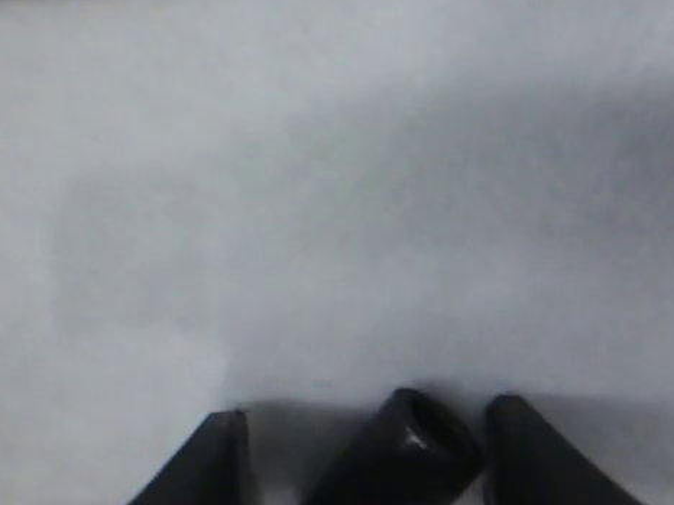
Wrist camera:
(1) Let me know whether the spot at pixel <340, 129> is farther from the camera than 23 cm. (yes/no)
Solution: no
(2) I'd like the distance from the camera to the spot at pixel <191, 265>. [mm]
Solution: 109 mm
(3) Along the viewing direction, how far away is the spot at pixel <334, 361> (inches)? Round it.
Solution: 4 in
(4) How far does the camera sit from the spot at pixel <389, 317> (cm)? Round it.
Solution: 11 cm
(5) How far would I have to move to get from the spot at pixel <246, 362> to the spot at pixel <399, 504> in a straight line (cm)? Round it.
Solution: 3 cm
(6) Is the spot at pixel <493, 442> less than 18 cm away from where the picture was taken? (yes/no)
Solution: yes
